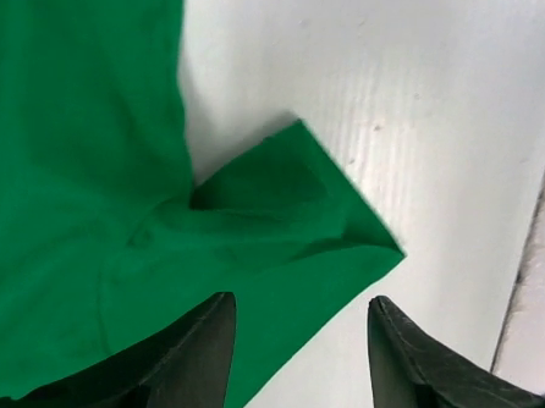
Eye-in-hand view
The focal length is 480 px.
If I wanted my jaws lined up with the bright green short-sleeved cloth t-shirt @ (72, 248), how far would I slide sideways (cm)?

My estimate is 10.4 centimetres left.

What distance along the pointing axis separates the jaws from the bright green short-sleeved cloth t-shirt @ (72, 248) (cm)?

Roughly 5.3 centimetres.

